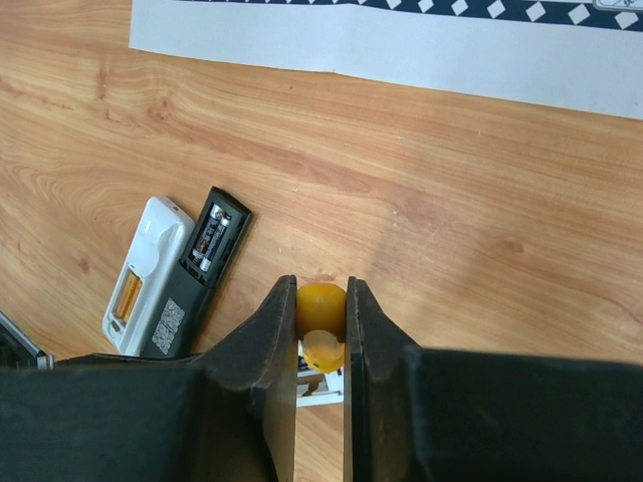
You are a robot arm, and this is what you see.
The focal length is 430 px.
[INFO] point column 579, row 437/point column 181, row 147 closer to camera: point column 579, row 437
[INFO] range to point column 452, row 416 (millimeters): 32
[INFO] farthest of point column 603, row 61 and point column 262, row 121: point column 262, row 121
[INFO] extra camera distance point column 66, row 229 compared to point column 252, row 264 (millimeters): 124
